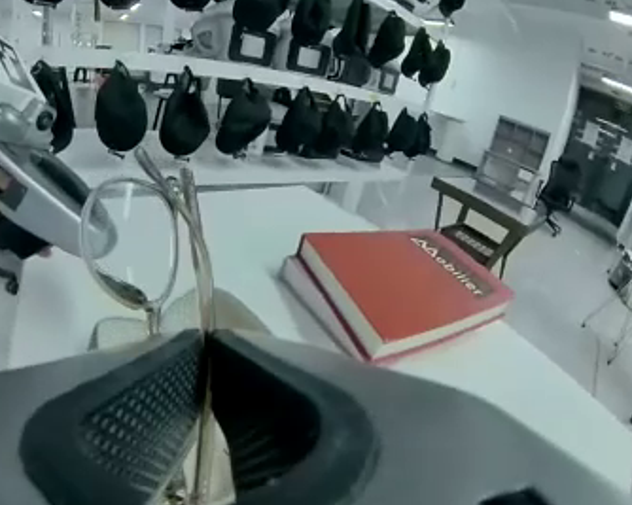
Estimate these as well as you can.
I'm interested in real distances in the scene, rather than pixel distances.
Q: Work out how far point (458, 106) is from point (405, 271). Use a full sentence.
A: The distance of point (458, 106) from point (405, 271) is about 539.5 centimeters.
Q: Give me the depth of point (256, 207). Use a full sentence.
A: Measured from the camera, point (256, 207) is 55.2 centimeters away.
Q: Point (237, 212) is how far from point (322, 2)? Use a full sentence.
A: The Euclidean distance from point (322, 2) to point (237, 212) measures 83.1 centimeters.
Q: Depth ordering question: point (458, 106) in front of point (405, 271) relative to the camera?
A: No
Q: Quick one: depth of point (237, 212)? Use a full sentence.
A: Point (237, 212) appears at a camera distance of 51.0 centimeters.
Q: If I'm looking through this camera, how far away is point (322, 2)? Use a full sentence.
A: The distance between the lens and point (322, 2) is 76.7 centimeters.
